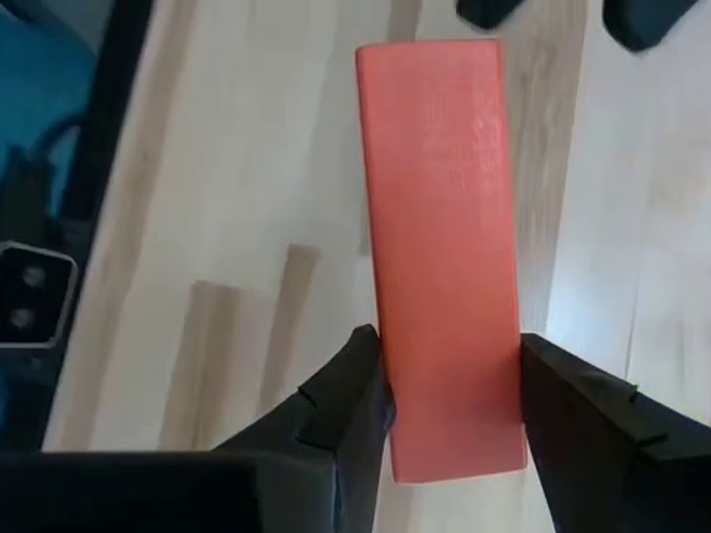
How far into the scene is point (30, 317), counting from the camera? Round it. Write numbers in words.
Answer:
Twenty-two centimetres.
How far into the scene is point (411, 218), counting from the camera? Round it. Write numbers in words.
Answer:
Nine centimetres.
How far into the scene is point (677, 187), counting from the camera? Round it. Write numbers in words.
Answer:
Twenty-three centimetres.
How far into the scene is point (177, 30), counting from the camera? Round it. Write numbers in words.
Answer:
Twenty-seven centimetres.
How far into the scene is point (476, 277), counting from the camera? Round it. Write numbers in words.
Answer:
Nine centimetres.
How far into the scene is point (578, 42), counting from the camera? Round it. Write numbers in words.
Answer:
Twenty-five centimetres.
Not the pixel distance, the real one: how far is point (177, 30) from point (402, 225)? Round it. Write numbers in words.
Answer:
Twenty-three centimetres.
